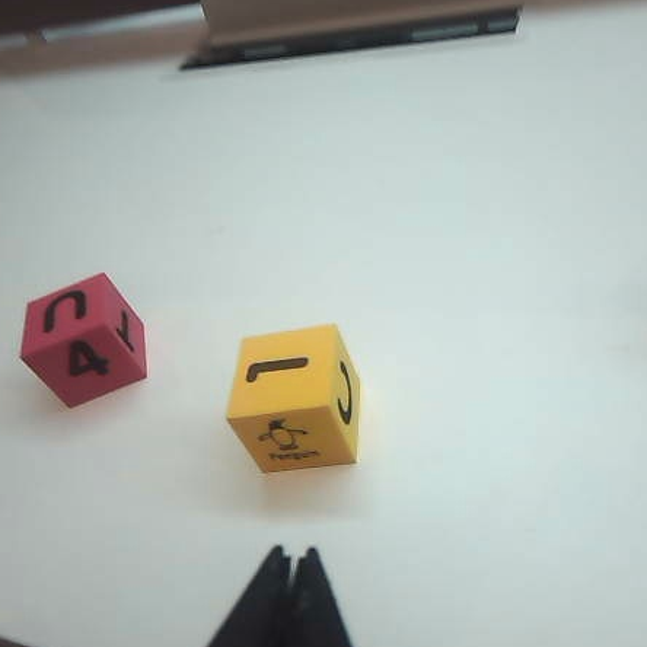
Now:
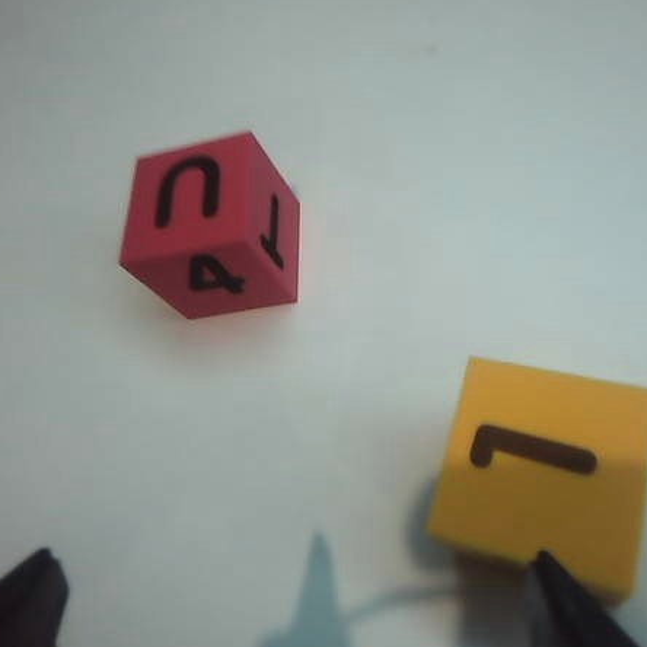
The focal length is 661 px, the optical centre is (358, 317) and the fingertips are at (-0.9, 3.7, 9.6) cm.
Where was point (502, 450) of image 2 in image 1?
[262, 371]
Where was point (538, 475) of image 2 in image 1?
[280, 375]
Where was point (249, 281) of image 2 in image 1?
[111, 362]
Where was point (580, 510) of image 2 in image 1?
[302, 382]
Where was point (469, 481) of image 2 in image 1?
[246, 389]
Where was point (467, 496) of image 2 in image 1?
[245, 395]
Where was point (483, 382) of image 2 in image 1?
[249, 347]
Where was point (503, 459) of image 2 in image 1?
[263, 375]
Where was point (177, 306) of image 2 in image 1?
[61, 396]
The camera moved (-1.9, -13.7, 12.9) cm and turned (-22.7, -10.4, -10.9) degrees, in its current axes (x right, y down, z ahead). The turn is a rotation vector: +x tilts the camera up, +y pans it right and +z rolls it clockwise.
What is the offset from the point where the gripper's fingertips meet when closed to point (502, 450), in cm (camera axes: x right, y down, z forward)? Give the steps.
Same point in image 1: (262, 371)
Lens distortion: small
With the camera's turn undone = (262, 371) rotated by (22.7, 10.4, 10.9) degrees = (399, 95)
Shift in y = 95 - 450 = -355 px
Pixels from centre = 95 - 317 = -222 px
Depth = (focal length · move down - pixels from centre · move ahead) / shift = (661 · (-13.7) - (-222) · 12.9) / (-355) = (-9055.7 - (-2863.8)) / (-355) = -6191.9 / (-355) = 17.4 cm
Right of the camera = (x - centre x) · depth / focal length = (502 - 358) · 17.4 / 661 = 3.8 cm
Down from the camera = (y - centre y) · depth / focal length = (450 - 317) · 17.4 / 661 = 3.5 cm
From the fingertips = (right, down, depth) - fingertips = (3.8, 3.5, 17.4) - (-0.9, 3.7, 9.6) = (4.7, -0.2, 7.8) cm
Between the fingers? no
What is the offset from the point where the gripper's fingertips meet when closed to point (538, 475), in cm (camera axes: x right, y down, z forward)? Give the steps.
Same point in image 1: (280, 375)
Lens distortion: small
With the camera's turn undone = (280, 375) rotated by (22.7, 10.4, 10.9) degrees = (416, 103)
Shift in y = 103 - 475 = -372 px
Pixels from centre = 103 - 317 = -214 px
Depth = (focal length · move down - pixels from centre · move ahead) / shift = (661 · (-13.7) - (-214) · 12.9) / (-372) = (-9055.7 - (-2760.6)) / (-372) = -6295.1 / (-372) = 16.9 cm
Right of the camera = (x - centre x) · depth / focal length = (538 - 358) · 16.9 / 661 = 4.6 cm
Down from the camera = (y - centre y) · depth / focal length = (475 - 317) · 16.9 / 661 = 4.0 cm
From the fingertips = (right, down, depth) - fingertips = (4.6, 4.0, 16.9) - (-0.9, 3.7, 9.6) = (5.5, 0.3, 7.3) cm
Between the fingers? no
